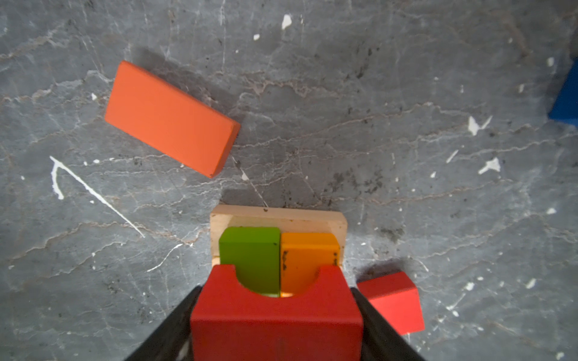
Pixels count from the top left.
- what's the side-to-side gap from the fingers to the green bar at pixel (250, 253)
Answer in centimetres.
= left by 1.1
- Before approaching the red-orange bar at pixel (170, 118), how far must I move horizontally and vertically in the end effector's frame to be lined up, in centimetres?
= left by 5.1 / up by 6.8
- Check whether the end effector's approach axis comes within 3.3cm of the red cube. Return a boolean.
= False
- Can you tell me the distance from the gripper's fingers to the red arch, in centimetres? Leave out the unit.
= 2.8
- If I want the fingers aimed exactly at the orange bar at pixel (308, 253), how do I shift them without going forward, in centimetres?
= right by 1.6 / up by 1.5
